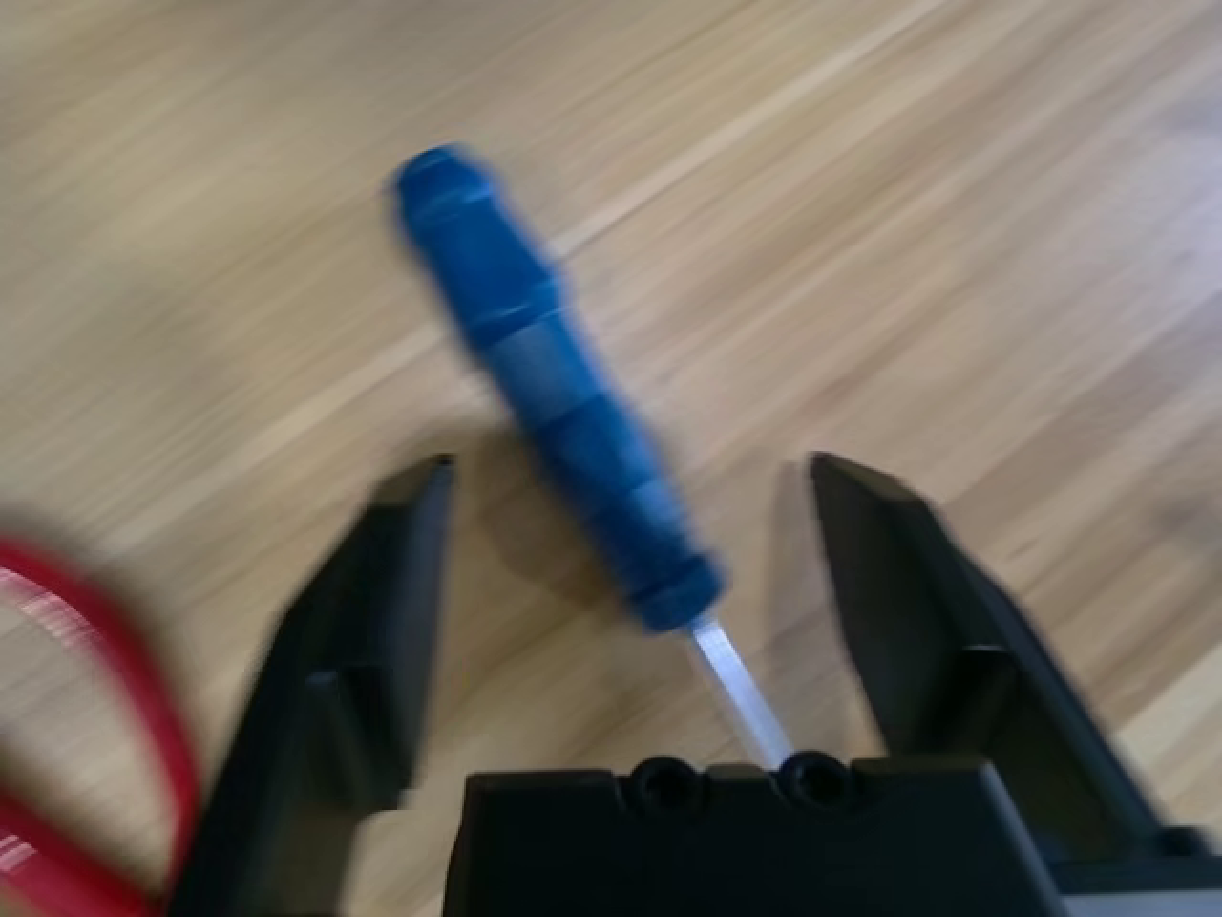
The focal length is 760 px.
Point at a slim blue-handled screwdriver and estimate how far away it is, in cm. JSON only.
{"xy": [562, 411], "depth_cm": 10.9}
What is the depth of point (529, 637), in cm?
12.8
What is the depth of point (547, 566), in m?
0.128
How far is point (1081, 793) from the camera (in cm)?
6.9
